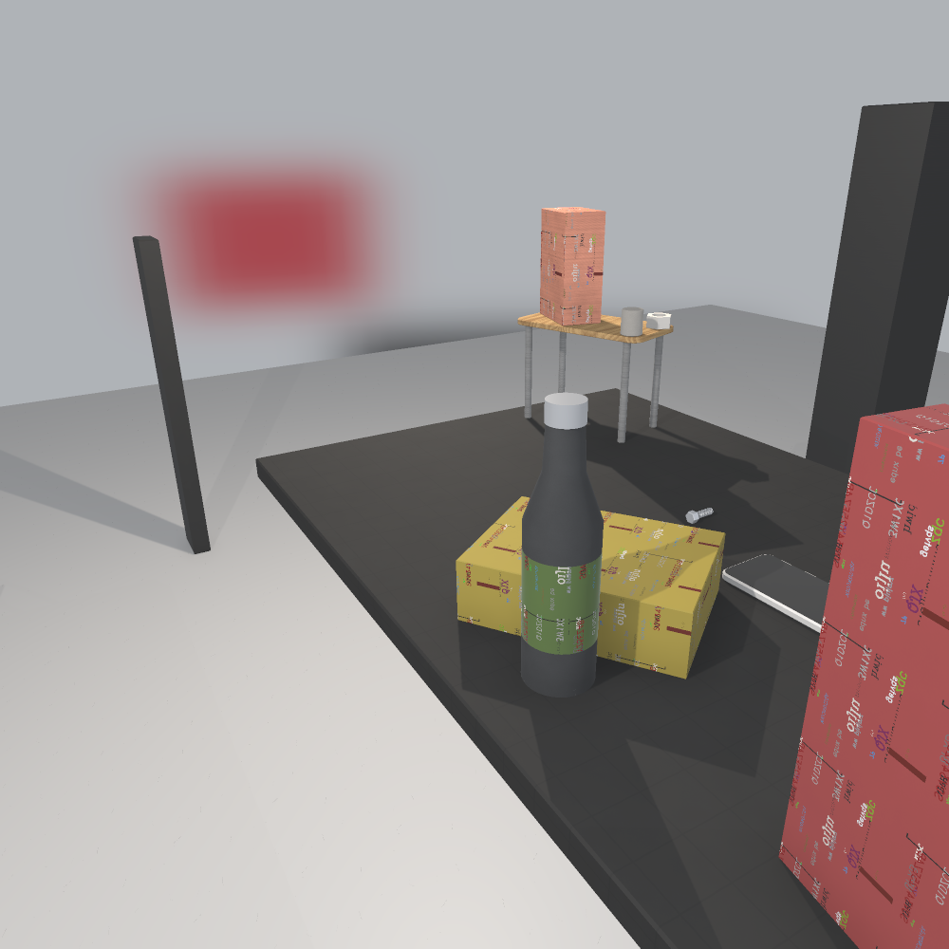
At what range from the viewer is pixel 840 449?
2939 mm

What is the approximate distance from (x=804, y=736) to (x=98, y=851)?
1.532 meters

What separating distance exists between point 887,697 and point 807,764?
3.23 inches

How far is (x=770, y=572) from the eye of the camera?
748 mm

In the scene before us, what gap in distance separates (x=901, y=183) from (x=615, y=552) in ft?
8.124

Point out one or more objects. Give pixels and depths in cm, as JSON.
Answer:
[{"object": "cylinder", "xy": [631, 322], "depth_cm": 103.6}, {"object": "box", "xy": [571, 265], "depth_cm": 108.4}]

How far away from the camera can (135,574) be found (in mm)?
2494

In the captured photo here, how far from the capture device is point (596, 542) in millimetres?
554

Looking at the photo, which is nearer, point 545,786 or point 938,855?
point 938,855

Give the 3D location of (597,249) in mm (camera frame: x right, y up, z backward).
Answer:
(173, 317, -1085)

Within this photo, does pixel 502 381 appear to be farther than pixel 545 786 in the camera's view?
Yes

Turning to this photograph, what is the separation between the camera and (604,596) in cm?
61.7

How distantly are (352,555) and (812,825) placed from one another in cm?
51.0

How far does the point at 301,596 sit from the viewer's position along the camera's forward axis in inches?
92.65

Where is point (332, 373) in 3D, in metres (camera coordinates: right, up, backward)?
(-0.873, 0.622, -4.741)

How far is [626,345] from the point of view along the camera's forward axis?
1054 millimetres

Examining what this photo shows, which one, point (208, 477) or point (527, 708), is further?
point (208, 477)

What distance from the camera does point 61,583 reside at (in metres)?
2.451
